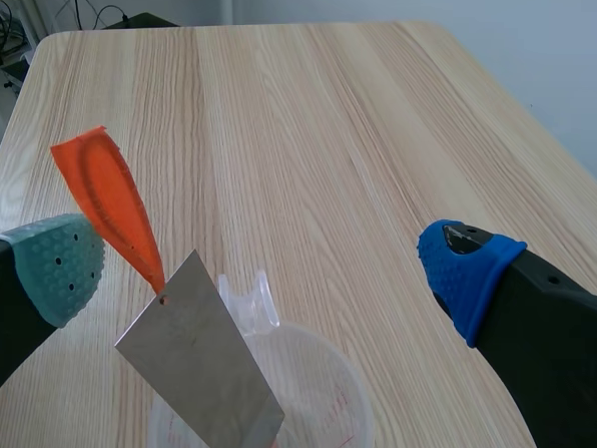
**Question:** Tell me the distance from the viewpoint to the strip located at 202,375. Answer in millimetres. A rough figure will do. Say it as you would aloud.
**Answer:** One hundred sixty-six millimetres

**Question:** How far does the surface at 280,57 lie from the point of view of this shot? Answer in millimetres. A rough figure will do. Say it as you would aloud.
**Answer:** Five hundred thirty-three millimetres

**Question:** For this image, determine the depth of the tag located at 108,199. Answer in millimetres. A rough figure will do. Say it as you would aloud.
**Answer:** Ninety-eight millimetres

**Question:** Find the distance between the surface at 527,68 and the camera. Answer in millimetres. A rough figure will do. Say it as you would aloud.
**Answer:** Six hundred twenty-one millimetres

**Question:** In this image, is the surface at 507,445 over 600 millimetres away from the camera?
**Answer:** Nope

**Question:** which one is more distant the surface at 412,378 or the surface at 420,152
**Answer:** The surface at 420,152

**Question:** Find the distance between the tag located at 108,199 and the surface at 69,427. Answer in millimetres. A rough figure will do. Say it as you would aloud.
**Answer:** Two hundred seven millimetres

